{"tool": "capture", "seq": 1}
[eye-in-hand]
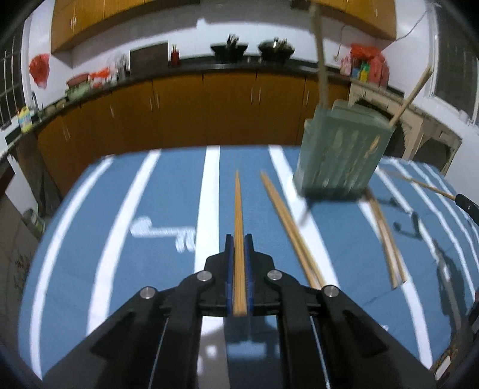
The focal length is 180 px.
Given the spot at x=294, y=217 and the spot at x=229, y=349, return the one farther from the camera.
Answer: spot at x=294, y=217
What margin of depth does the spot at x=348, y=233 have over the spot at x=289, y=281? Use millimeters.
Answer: 150
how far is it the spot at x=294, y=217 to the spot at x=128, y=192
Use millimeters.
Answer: 274
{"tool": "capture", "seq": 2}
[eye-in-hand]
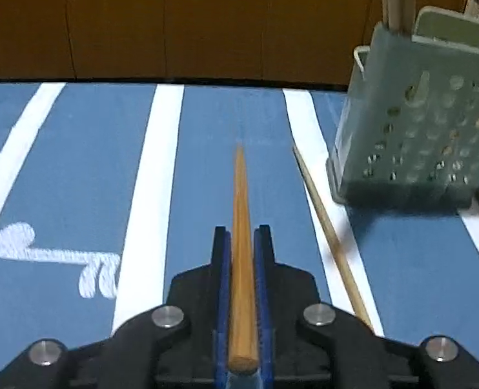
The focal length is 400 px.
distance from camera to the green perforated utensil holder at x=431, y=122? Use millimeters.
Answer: 241
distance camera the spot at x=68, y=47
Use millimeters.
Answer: 1373
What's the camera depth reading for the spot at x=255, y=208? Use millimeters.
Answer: 292
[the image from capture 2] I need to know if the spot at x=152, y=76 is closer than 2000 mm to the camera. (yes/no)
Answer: yes
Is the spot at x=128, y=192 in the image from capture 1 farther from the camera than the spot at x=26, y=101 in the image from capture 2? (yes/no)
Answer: no
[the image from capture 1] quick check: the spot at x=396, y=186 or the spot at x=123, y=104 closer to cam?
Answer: spot at x=396, y=186
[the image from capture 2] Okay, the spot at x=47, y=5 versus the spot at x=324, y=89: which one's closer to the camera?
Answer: spot at x=47, y=5
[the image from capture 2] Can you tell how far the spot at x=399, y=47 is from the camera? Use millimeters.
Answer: 200
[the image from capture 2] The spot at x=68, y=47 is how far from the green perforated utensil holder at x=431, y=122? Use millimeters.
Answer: 1480
